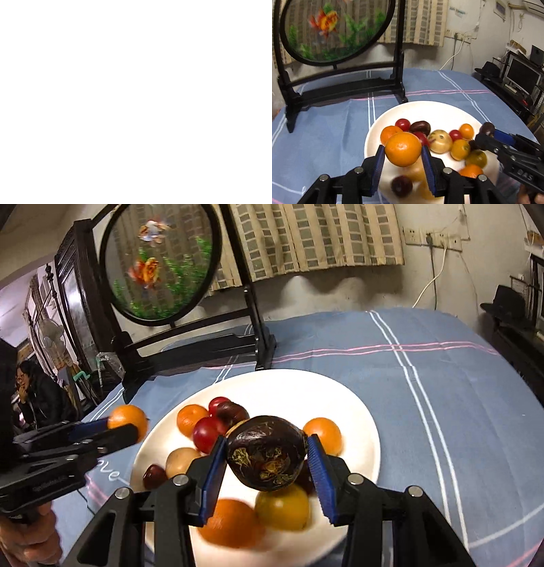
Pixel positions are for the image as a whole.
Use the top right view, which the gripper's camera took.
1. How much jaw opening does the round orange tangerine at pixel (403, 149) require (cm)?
Looks like 3.5 cm.
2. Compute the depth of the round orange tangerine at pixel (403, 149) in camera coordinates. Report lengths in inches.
Somewhere near 4.2 in.
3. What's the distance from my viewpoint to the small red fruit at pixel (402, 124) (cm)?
22.7 cm or so.
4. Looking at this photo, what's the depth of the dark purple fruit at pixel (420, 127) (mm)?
The depth is 211 mm.
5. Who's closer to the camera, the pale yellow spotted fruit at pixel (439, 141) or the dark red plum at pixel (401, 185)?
That's the dark red plum.
